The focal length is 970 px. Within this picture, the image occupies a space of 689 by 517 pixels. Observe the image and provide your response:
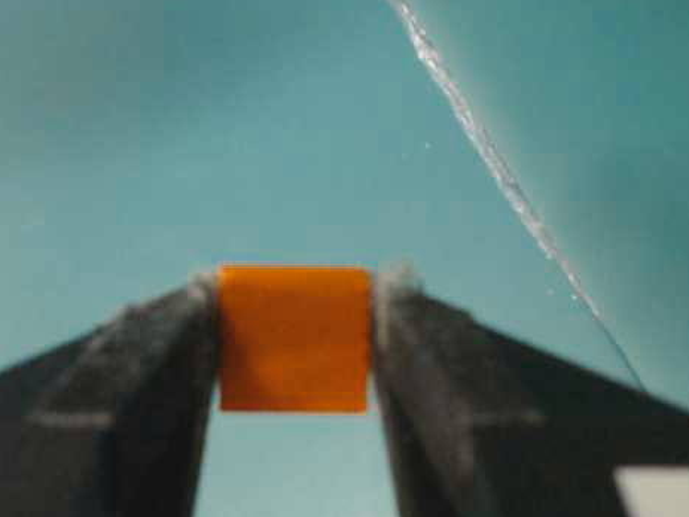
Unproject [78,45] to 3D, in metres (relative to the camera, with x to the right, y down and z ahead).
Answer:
(-0.085, -0.068, 0.305)

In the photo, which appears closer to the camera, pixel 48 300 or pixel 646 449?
pixel 646 449

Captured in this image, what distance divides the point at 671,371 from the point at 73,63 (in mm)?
214

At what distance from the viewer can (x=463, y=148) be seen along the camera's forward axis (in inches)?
12.34

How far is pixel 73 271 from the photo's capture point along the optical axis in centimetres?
30.2

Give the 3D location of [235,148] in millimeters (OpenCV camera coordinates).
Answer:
(-35, -35, 308)

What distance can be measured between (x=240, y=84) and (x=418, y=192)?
0.067m

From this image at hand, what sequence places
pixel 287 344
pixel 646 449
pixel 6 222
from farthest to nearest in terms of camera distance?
pixel 6 222 → pixel 287 344 → pixel 646 449

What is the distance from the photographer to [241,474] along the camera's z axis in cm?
30.3

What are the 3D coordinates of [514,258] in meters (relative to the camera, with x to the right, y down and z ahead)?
(0.054, 0.000, 0.313)

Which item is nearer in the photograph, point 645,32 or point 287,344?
point 287,344

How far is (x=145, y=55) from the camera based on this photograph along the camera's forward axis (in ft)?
1.005

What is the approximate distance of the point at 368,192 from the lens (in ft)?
1.018

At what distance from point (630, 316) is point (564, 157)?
0.181ft

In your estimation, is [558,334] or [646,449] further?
[558,334]

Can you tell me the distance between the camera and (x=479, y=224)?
1.026ft

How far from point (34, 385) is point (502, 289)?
0.754 ft

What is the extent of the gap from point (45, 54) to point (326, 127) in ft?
0.303

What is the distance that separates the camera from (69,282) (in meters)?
0.301

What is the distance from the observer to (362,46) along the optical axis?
0.312m

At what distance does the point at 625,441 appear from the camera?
3.49 inches

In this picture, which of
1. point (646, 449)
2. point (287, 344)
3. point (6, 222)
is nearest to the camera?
point (646, 449)

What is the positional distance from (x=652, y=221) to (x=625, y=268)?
1.7 cm
